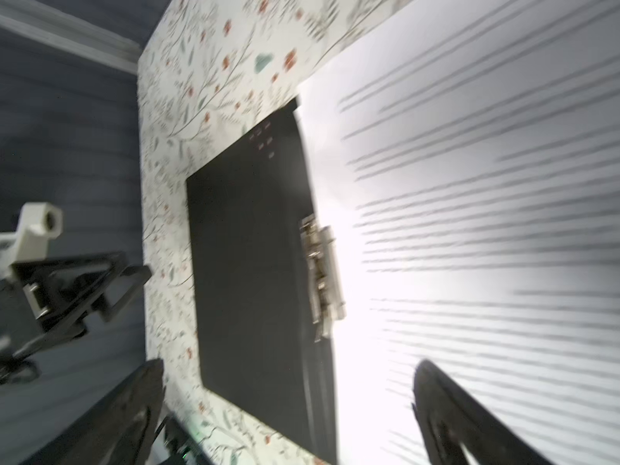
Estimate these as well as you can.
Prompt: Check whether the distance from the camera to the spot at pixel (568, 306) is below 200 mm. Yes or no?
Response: Yes

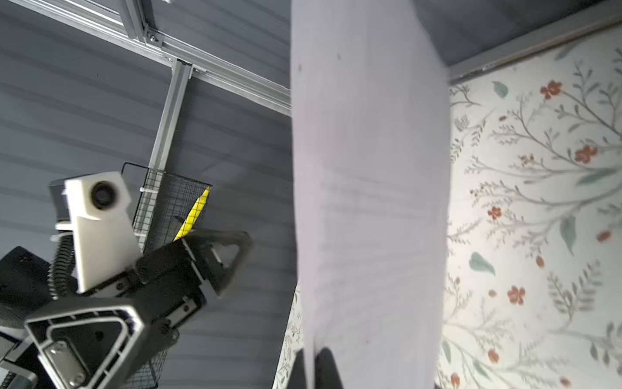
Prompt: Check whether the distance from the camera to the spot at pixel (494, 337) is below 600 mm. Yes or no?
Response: Yes

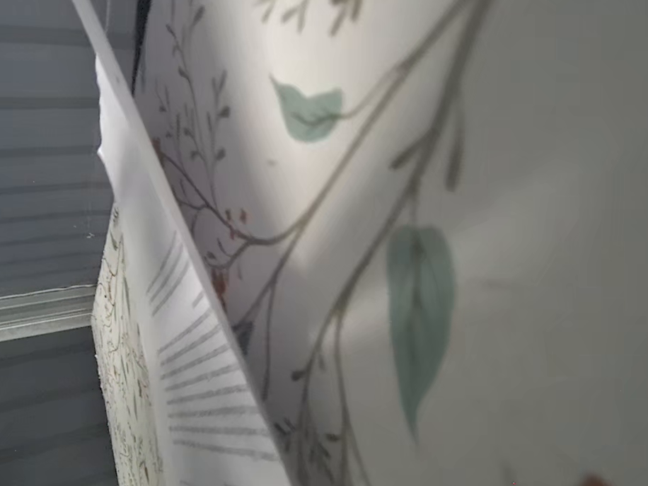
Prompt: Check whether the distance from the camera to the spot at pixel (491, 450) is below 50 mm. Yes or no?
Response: No

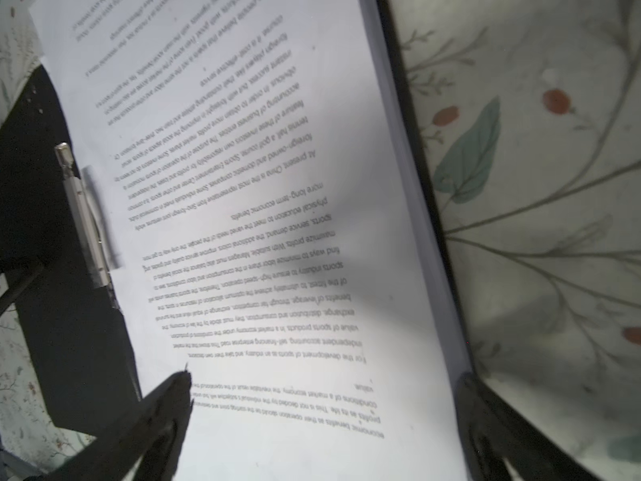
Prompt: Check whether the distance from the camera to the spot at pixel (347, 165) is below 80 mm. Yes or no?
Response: No

